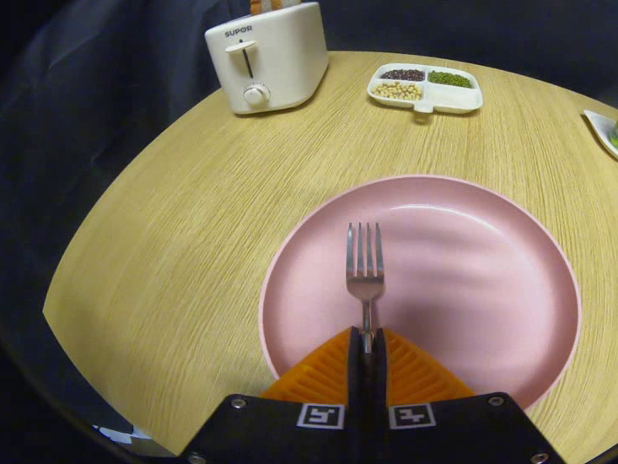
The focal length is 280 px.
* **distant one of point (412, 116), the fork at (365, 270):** Point (412, 116).
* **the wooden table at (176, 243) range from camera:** 24 centimeters.
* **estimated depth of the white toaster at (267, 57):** 26 centimeters.
